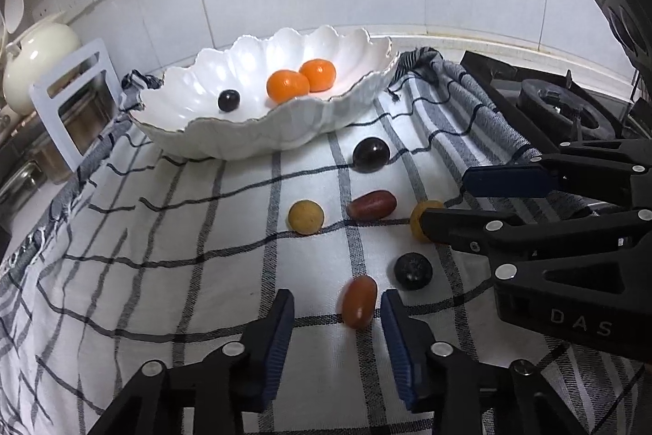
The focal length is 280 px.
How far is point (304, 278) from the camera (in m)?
0.164
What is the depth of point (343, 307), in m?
0.141
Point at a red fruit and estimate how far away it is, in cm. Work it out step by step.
Location: (358, 301)
Endpoints: (354, 329), (363, 275)
Size in pixels = √((363 - 354)² + (329 - 275)²) = 55 px
Physical size ≈ 3.0 cm
Depth = focal length · physical size / size in pixels = 280 · 3.0 / 55 = 15.3 cm
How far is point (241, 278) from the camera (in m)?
0.167
